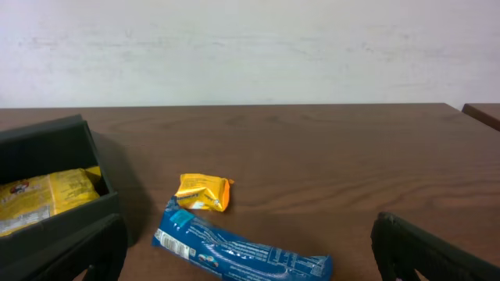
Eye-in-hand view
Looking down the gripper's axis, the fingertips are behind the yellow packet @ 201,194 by 18.2 cm.
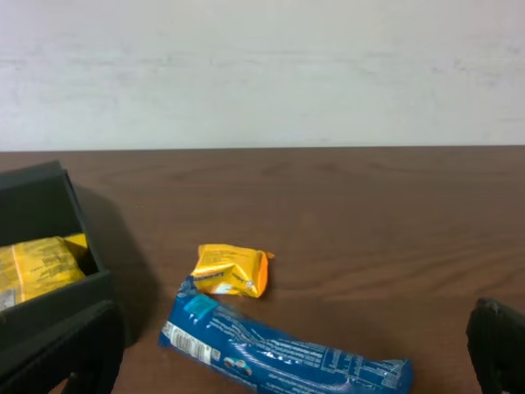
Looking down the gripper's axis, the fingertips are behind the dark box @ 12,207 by 22.2 cm.
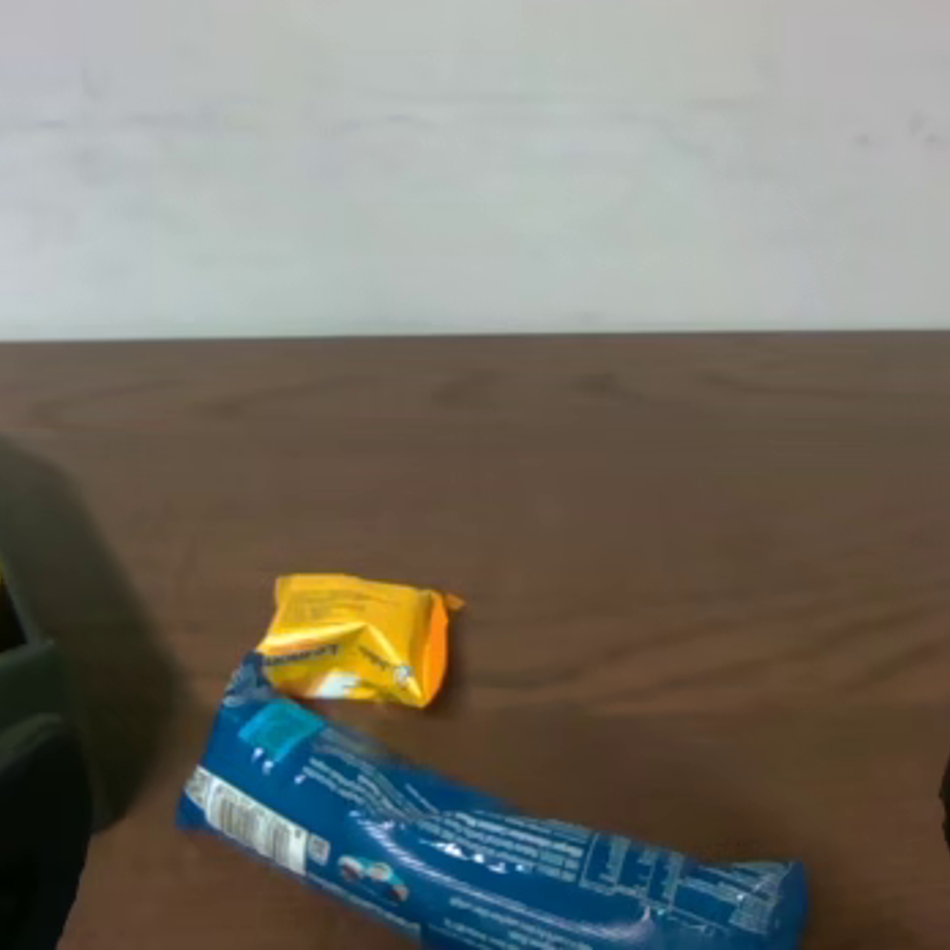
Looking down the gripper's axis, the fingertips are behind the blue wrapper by 8.8 cm.
